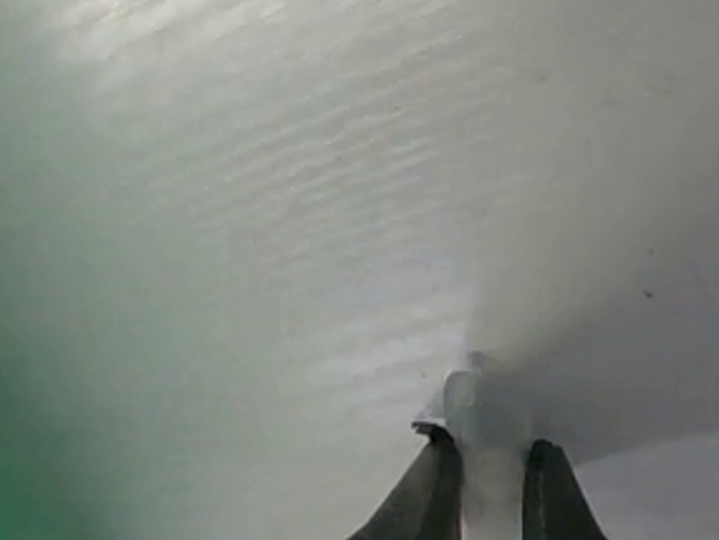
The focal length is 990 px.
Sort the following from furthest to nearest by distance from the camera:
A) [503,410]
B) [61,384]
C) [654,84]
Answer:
[61,384], [503,410], [654,84]

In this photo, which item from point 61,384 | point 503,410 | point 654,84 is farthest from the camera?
point 61,384

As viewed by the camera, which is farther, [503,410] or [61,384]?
[61,384]

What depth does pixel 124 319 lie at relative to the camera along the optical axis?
157 millimetres

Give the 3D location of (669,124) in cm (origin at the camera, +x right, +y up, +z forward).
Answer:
(3.8, 1.8, 11.8)

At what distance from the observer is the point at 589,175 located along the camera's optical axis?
124 mm

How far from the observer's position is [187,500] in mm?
173

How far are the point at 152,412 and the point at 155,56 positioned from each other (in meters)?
0.059

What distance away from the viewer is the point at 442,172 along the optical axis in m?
0.130

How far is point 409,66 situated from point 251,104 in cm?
2.2

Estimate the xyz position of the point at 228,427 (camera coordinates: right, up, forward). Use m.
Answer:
(-0.020, -0.025, 0.162)

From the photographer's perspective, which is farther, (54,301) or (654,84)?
(54,301)

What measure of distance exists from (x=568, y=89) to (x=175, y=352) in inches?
2.89

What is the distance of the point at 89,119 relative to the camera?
14.2cm

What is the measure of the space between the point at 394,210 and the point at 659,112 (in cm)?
3.7

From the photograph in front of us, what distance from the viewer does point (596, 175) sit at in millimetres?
124

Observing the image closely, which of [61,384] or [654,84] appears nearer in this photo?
[654,84]

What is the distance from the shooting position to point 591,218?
0.416 feet

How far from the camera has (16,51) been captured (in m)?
0.140

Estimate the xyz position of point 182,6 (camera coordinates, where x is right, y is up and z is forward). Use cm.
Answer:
(-2.1, 3.2, 13.0)

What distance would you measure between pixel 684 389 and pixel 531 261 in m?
0.029

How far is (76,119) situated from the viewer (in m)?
0.143

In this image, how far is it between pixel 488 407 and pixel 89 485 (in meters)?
0.074
